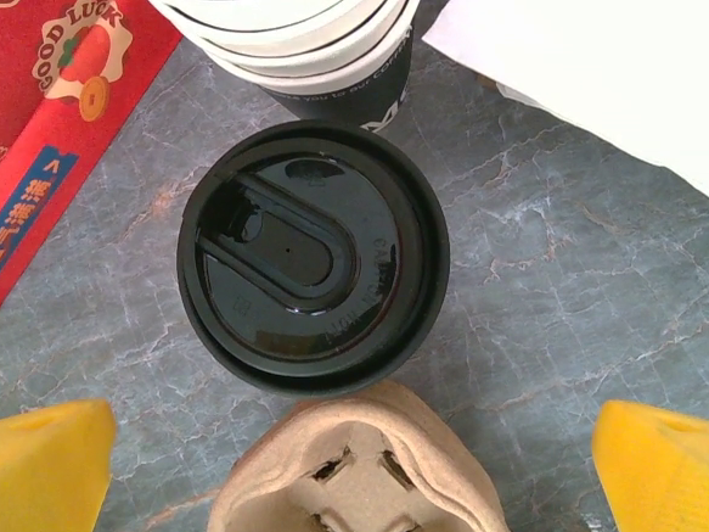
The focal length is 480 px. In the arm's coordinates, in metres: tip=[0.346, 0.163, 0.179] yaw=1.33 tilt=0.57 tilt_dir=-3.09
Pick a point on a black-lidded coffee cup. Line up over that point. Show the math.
Black-lidded coffee cup: pixel (314, 262)
Spot straight below the gripper: (387, 375)
Gap right in the picture ≈ -0.020 m
Gap up in the picture ≈ 0.034 m
Picture right, in the arm's axes = (cos(yaw), sin(yaw)) = (cos(1.33), sin(1.33)) = (0.238, 0.971)
Picture up, in the arm's axes = (-sin(yaw), cos(yaw)) = (-0.971, 0.238)
Move = gap right · picture right + gap up · picture up = -0.020 · (0.238, 0.971) + 0.034 · (-0.971, 0.238) = (-0.038, -0.011) m
Target = tip + move = (0.346, 0.163) + (-0.038, -0.011) = (0.308, 0.152) m
Distance to move = √((-0.038)² + (-0.011)²) = 0.040 m
Lined up before moving (within 0.02 m)? 0.040 ≥ 0.02, so no
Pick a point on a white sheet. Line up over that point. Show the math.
White sheet: pixel (617, 55)
Spot straight below the gripper: (387, 375)
Gap right in the picture ≈ 0.088 m
Gap up in the picture ≈ 0.118 m
Picture right, in the arm's axes = (cos(yaw), sin(yaw)) = (cos(1.33), sin(1.33)) = (0.238, 0.971)
Picture up, in the arm's axes = (-sin(yaw), cos(yaw)) = (-0.971, 0.238)
Move = gap right · picture right + gap up · picture up = 0.088 · (0.238, 0.971) + 0.118 · (-0.971, 0.238) = (-0.094, 0.114) m
Target = tip + move = (0.346, 0.163) + (-0.094, 0.114) = (0.252, 0.277) m
Distance to move = √((-0.094)² + 0.114²) = 0.148 m
Lined up before moving (within 0.02 m)? 0.148 ≥ 0.02, so no
